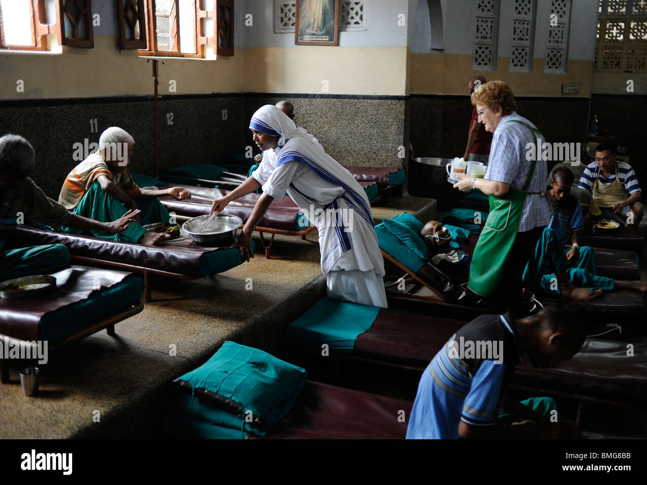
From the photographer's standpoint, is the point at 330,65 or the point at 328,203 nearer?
the point at 328,203

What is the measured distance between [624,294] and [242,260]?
286 centimetres

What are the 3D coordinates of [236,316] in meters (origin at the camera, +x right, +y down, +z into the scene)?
(-0.53, 0.45, 3.56)

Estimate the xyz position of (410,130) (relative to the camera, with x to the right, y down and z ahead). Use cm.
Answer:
(134, -172, 894)

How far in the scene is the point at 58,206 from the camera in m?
3.51

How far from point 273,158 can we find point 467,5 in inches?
241

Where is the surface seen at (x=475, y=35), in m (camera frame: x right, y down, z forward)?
(2.36, -3.21, 9.01)

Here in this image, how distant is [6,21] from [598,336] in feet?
16.9

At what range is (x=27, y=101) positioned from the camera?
16.1 ft

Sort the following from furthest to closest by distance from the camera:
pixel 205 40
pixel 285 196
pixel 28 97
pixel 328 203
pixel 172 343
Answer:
pixel 205 40, pixel 285 196, pixel 28 97, pixel 328 203, pixel 172 343

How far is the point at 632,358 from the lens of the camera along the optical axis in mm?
3374

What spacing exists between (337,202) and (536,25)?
7261 mm

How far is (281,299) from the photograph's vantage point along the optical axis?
384cm

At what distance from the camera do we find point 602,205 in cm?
634

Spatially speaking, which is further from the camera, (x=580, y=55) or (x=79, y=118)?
(x=580, y=55)

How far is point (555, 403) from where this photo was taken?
2.91 metres

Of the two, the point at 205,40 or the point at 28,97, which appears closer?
the point at 28,97

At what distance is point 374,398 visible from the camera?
2.89m

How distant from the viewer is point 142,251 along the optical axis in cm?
369

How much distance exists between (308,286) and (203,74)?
157 inches

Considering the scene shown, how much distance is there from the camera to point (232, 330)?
336 centimetres

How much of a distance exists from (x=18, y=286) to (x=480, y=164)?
3.39 metres
